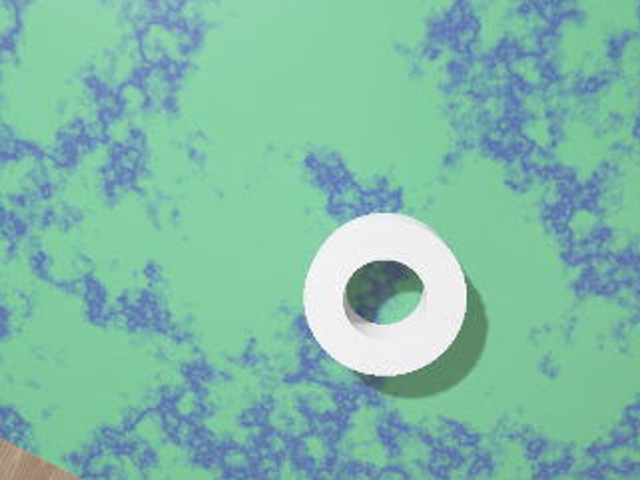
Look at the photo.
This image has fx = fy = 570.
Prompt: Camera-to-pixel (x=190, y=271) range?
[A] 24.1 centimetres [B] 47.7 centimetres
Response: [A] 24.1 centimetres

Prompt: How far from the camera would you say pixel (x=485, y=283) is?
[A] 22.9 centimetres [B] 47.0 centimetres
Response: [A] 22.9 centimetres

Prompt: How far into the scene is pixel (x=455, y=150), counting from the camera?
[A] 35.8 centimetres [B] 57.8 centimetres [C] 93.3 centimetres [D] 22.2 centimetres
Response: [D] 22.2 centimetres

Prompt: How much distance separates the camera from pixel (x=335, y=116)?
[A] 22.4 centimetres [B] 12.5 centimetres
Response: [A] 22.4 centimetres

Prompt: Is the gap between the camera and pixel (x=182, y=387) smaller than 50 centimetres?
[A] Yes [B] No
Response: [A] Yes

